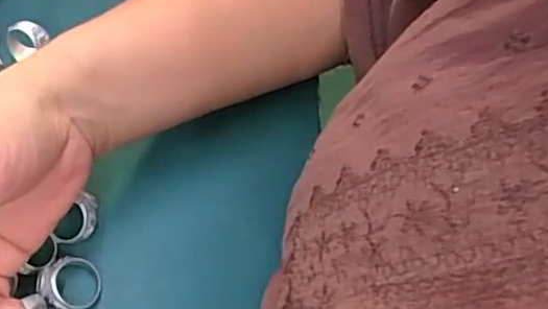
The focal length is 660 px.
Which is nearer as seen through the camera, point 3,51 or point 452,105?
point 452,105

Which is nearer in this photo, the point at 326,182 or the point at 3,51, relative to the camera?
the point at 326,182

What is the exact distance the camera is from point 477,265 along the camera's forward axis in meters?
0.21

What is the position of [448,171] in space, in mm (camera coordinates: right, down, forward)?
(55, 5, 225)

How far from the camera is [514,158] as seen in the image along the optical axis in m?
0.21

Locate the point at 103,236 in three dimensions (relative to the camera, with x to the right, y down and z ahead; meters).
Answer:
(-0.086, 0.041, 0.323)

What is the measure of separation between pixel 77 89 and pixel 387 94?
0.12 meters

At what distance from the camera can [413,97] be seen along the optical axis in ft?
0.81

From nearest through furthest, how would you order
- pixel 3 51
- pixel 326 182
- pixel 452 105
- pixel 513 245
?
1. pixel 513 245
2. pixel 452 105
3. pixel 326 182
4. pixel 3 51

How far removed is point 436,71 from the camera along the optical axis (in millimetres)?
245

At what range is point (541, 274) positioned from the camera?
0.660 ft

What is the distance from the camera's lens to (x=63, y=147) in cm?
26.0

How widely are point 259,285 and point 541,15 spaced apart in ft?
0.59

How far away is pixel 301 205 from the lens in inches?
11.24

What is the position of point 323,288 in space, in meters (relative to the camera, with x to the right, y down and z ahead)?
(0.017, 0.049, 0.247)

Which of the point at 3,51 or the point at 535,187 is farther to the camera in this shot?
the point at 3,51

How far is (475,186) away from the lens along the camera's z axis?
0.22 metres

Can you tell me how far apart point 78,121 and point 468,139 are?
0.15 meters

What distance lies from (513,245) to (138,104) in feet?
0.53

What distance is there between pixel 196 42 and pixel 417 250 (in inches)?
5.37

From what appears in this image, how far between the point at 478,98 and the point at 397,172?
1.40 inches

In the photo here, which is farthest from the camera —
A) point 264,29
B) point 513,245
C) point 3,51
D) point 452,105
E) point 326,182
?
point 3,51

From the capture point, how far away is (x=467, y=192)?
0.22m
